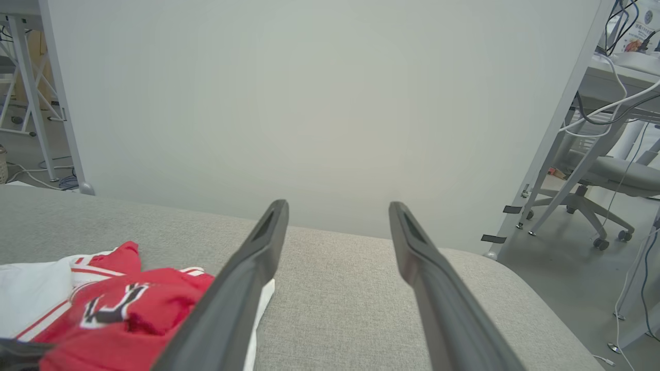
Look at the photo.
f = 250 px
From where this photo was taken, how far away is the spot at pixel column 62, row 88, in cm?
61.3
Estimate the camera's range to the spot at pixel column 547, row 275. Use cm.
119.0
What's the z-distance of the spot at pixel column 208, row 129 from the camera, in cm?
62.3
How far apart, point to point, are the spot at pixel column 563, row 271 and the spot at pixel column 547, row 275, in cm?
14.0
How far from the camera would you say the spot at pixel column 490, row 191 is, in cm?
62.9
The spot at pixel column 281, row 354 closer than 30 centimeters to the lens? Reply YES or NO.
YES
